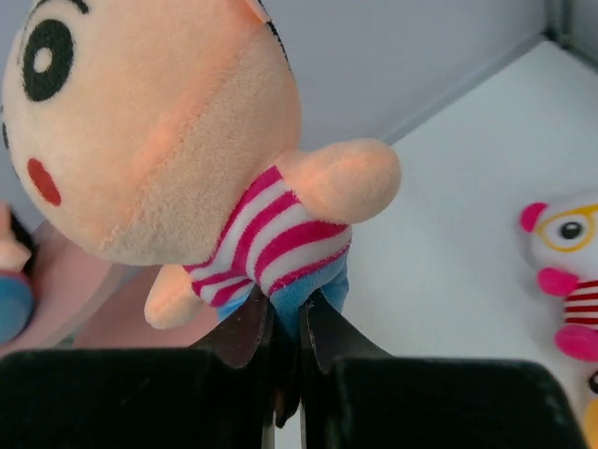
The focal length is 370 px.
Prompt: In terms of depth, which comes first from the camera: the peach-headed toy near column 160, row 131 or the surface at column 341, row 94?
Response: The peach-headed toy near column 160, row 131

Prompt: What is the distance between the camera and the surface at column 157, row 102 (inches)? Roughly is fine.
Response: ~4 inches

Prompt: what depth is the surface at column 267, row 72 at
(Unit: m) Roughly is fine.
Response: ~0.10 metres

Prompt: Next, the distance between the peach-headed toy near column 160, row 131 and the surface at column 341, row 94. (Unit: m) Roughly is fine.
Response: ~0.51 metres

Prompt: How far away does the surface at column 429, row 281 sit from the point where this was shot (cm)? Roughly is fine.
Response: ~52 centimetres

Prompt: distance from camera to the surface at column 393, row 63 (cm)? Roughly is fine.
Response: ~55 centimetres

